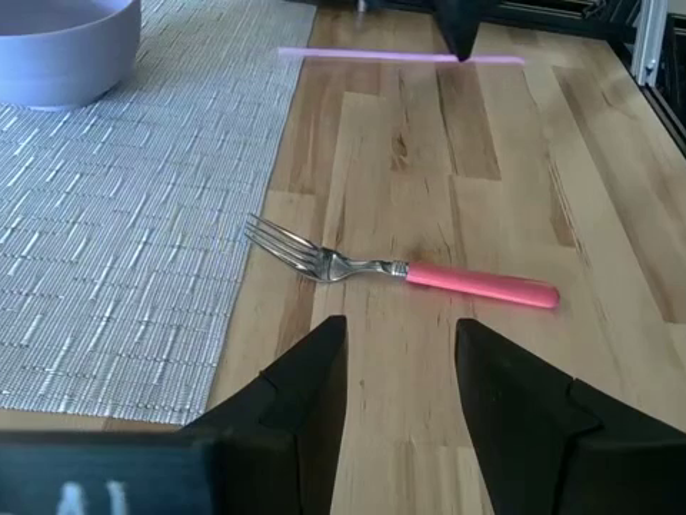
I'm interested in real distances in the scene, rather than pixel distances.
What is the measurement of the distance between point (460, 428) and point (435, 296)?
0.081 meters

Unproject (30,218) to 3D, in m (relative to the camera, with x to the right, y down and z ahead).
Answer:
(-0.194, -0.024, 0.296)

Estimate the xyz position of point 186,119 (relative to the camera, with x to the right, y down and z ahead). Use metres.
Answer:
(-0.125, -0.111, 0.378)

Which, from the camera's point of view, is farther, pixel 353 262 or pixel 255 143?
pixel 255 143

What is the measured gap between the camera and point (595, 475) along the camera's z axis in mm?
53

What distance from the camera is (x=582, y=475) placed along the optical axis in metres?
0.056

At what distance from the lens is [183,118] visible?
379 millimetres

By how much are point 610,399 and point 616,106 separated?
49.2 cm

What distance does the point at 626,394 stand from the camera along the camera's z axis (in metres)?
0.245

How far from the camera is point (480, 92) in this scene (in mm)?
450

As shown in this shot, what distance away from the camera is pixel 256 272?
282mm

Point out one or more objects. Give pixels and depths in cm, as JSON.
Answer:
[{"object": "fork", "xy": [400, 269], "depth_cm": 28.4}]

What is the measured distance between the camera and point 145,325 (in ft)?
0.829

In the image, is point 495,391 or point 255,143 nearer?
point 495,391

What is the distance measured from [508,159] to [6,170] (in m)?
0.370

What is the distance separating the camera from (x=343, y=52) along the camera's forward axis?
0.477m

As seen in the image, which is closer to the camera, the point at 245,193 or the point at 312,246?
the point at 312,246

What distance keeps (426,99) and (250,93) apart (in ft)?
0.527
